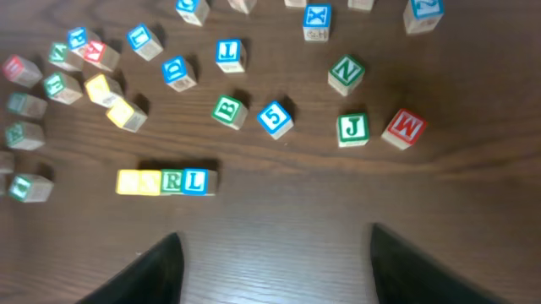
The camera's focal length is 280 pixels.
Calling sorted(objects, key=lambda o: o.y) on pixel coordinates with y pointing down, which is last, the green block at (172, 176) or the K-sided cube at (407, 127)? the green block
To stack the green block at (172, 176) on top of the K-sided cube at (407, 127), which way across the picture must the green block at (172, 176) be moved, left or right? right
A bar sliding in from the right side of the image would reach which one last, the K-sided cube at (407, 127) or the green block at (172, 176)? the green block
